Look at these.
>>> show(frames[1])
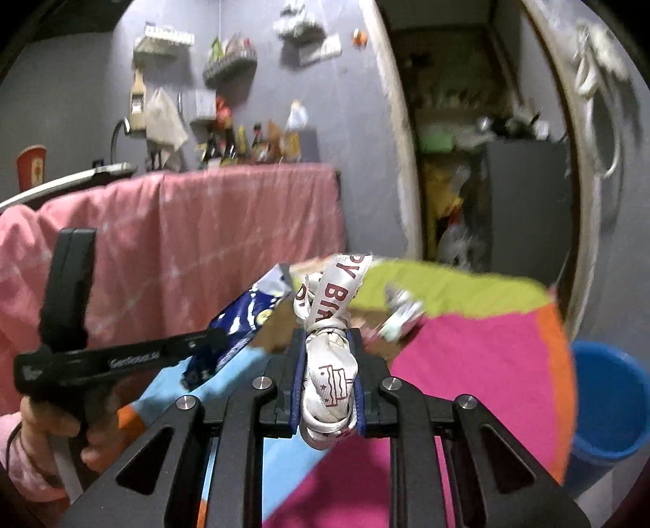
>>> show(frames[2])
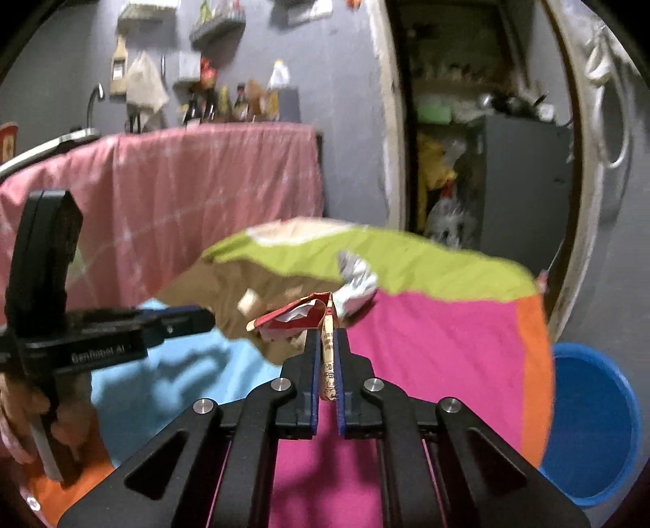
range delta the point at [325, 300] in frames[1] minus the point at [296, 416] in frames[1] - 46 mm
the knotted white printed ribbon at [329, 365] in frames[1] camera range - 90 mm
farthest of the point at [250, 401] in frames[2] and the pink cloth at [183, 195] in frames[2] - The pink cloth at [183, 195] in frames[2]
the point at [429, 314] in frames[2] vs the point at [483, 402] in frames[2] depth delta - 94 mm
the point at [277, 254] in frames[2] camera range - 394 mm
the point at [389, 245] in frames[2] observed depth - 390 mm
